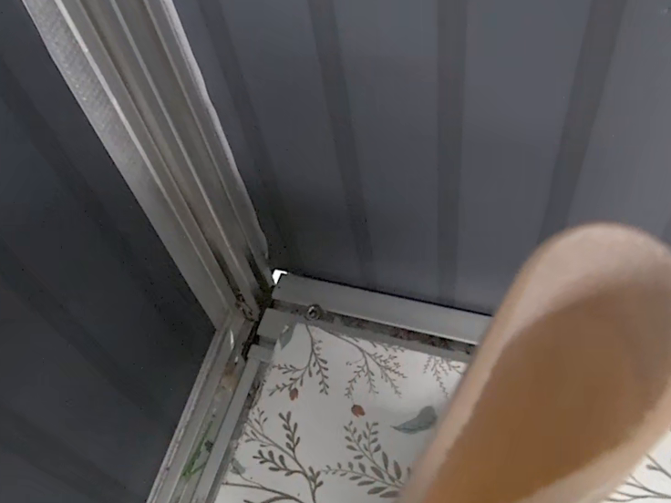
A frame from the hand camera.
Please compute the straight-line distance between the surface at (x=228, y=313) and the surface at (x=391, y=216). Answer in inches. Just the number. 5.9
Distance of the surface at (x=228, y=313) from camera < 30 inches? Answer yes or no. yes
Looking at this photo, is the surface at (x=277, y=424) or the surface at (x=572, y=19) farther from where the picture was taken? surface at (x=277, y=424)
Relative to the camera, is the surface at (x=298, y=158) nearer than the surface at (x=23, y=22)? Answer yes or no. no
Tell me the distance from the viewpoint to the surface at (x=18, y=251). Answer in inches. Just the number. 11.1
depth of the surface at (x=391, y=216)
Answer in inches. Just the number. 15.1
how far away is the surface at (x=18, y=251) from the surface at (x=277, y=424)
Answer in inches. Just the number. 7.1
